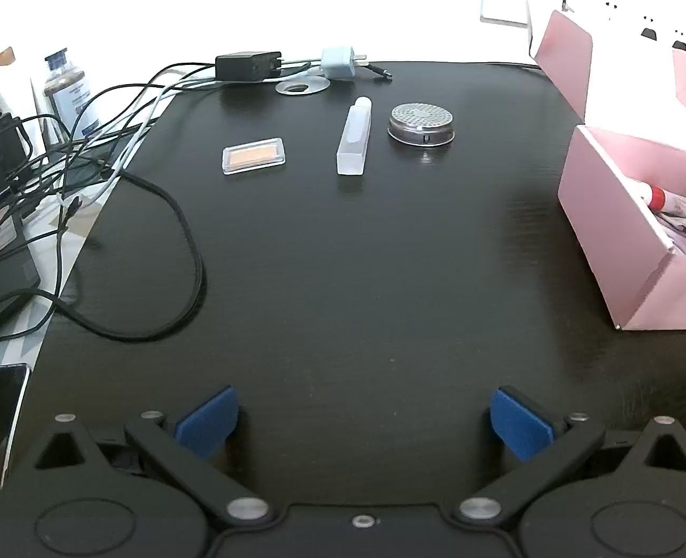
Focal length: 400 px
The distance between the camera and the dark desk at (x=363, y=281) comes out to 0.20 metres.
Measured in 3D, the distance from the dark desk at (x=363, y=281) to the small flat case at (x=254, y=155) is 0.15 metres.
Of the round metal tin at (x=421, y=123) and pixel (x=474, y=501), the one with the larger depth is the round metal tin at (x=421, y=123).
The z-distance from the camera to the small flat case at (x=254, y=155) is 0.28 metres.
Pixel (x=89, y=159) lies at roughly 0.38 metres from the camera.
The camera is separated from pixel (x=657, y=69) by 0.25 metres.
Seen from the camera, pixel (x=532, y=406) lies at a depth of 0.11 metres.
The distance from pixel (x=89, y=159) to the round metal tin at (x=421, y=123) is 0.37 metres.
